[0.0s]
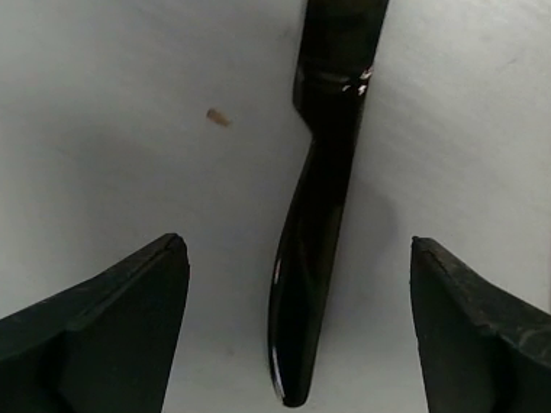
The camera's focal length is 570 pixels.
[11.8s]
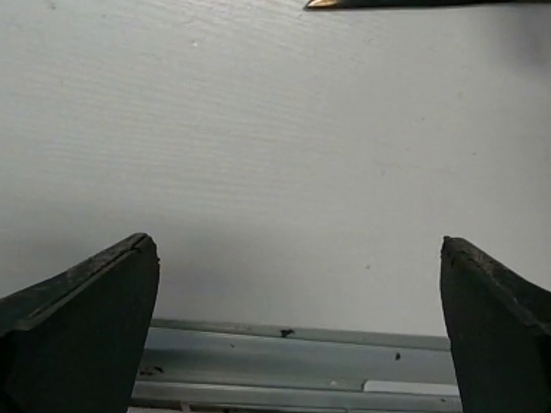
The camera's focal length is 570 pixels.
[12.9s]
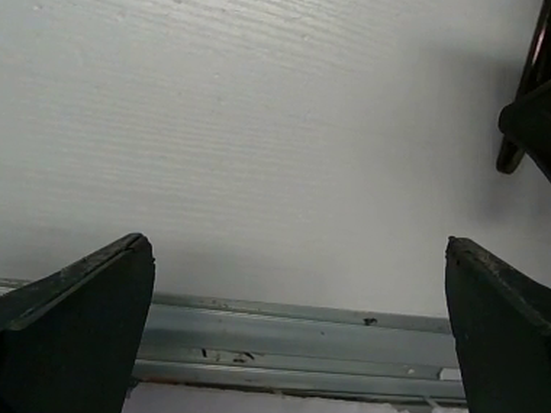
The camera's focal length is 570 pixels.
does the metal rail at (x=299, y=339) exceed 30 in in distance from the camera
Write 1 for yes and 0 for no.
0
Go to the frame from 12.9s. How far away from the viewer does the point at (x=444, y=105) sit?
Approx. 11.4 in
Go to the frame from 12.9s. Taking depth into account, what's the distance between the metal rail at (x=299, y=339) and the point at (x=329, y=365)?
Approx. 1.0 in
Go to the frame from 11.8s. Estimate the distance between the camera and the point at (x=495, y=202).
Approx. 12.2 in
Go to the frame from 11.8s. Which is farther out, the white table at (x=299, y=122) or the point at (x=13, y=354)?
The white table at (x=299, y=122)
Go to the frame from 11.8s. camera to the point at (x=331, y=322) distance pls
Approx. 11.9 in
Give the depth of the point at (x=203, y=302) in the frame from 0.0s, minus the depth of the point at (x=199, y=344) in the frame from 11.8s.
-4.3 in
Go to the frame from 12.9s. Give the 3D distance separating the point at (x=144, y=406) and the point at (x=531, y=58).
Approx. 10.5 in
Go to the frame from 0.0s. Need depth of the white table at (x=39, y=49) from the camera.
Approx. 5.9 in
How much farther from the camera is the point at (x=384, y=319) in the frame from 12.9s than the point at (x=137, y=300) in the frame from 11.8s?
6.7 in
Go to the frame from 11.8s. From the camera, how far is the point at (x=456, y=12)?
Approx. 11.0 in
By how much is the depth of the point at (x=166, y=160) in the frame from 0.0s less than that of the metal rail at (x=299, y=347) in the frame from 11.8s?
5.7 in
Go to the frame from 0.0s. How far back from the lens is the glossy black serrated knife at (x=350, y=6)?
Approx. 5.4 in
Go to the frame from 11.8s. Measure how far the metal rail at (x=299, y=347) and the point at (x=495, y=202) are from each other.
Approx. 5.3 in
